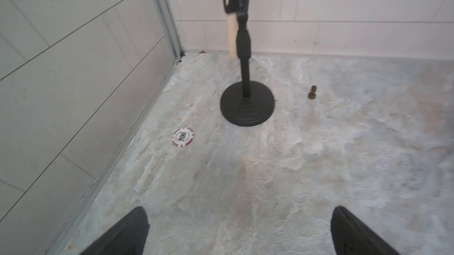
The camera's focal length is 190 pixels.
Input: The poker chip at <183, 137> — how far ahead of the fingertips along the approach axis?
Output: Approximately 23.5 centimeters.
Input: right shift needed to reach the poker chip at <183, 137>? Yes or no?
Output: No.
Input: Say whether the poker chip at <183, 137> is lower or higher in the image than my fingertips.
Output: Higher.
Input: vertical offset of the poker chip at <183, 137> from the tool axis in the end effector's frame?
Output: Down 12.9 centimeters.
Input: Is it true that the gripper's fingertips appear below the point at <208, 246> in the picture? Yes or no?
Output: No.
